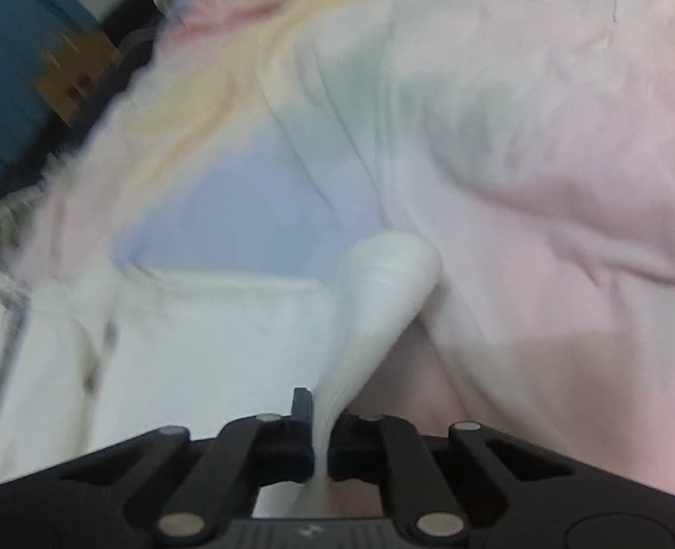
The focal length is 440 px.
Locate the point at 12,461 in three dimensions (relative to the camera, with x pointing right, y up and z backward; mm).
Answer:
(-258, -147, -261)

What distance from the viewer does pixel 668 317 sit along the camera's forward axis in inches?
4.66

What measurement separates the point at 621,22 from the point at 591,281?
169 millimetres

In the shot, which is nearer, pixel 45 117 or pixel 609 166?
pixel 609 166

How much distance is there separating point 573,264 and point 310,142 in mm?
197

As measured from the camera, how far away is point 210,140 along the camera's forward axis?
358 millimetres

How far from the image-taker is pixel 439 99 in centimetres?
21.2

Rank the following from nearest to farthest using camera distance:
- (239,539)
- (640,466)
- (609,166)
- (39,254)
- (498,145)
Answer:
(239,539)
(640,466)
(609,166)
(498,145)
(39,254)

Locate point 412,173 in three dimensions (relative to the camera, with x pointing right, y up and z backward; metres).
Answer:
(0.037, 0.050, -0.216)

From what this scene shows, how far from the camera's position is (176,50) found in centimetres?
56.9

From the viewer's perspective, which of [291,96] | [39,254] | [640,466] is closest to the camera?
[640,466]

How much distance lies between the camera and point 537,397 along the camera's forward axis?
13.4cm

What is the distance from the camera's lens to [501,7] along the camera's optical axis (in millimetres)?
231

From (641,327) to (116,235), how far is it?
1.234 feet

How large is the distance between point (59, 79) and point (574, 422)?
1.537 meters

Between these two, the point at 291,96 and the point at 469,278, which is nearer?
the point at 469,278

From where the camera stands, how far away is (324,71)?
298 mm

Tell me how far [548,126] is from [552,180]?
25mm

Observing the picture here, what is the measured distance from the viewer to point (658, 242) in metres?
0.125

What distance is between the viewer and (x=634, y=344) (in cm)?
12.3

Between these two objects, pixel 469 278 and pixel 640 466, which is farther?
pixel 469 278

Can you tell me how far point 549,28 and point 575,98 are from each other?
0.076 metres

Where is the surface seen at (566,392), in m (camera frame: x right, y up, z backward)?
(0.076, -0.038, -0.129)
